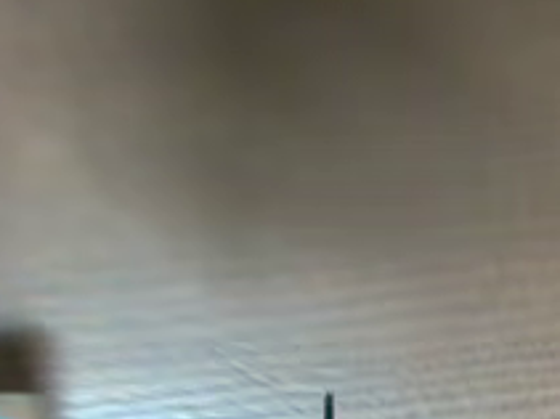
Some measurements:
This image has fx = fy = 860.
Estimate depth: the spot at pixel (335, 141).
21.6cm
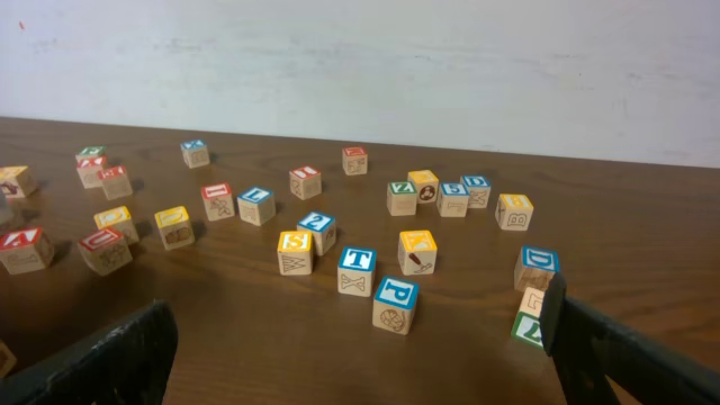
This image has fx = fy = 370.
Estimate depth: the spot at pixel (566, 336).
8.3cm
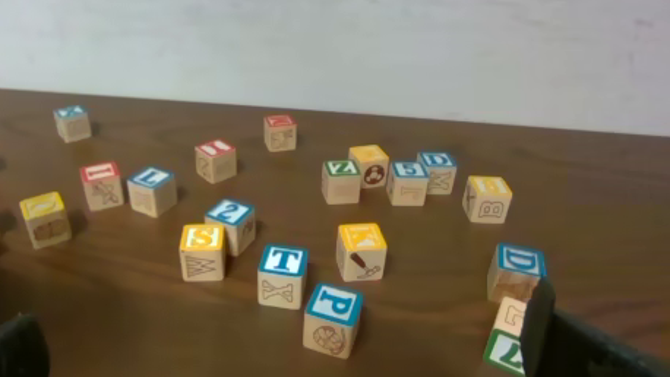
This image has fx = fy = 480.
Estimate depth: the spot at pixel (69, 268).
33.7cm
